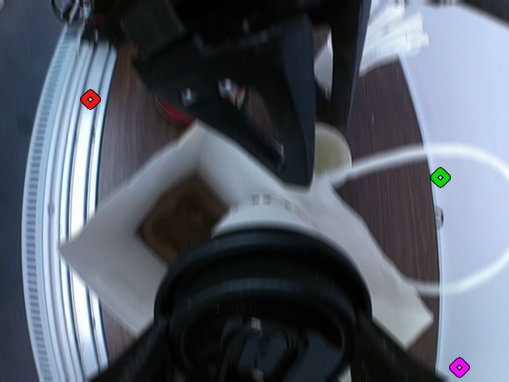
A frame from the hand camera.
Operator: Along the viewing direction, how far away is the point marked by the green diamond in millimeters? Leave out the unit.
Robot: 582
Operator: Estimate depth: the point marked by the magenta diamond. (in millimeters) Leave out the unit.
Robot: 442
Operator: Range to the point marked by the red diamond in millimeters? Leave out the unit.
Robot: 365
